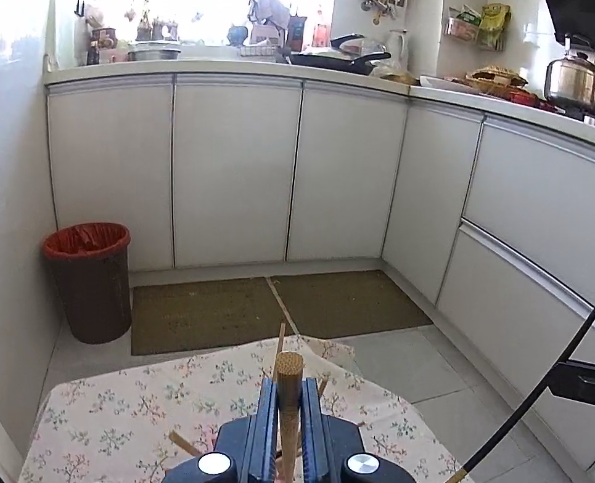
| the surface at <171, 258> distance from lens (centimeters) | 126.2 |
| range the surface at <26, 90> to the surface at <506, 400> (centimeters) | 157.2 |
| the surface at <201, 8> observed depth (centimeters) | 147.2 |
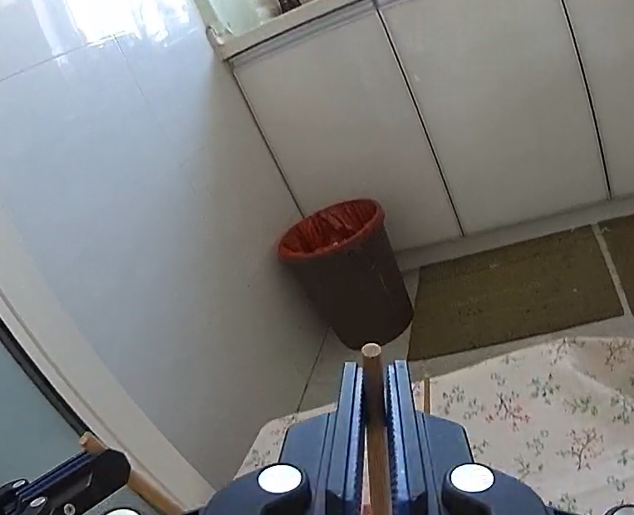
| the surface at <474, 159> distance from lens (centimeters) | 119.1 |
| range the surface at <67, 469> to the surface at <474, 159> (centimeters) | 116.4 |
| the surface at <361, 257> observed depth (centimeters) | 111.4 |
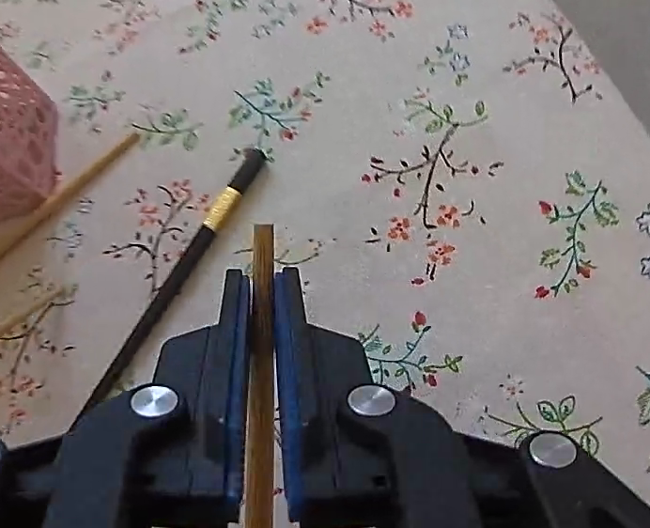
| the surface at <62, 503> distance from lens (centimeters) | 6.1 |
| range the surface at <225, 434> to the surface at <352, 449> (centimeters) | 1.8 |
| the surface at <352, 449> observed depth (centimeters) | 8.1 |
